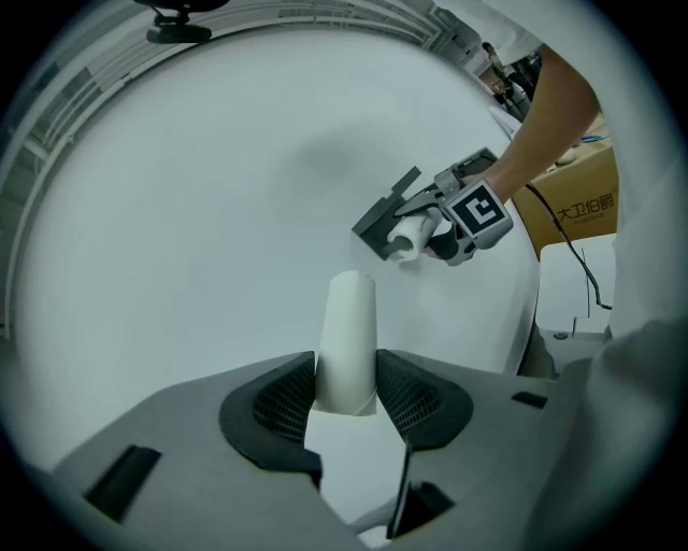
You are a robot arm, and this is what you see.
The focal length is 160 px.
Checking: how far is the roll @ (409,235) from my camera right now?
0.234 m

Is point (493,291) nearer the camera than point (334,333), or is it the reverse?
point (334,333)

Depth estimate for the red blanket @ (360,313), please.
can't see any red blanket

Point (303,404) is how far from the camera?
0.076 m

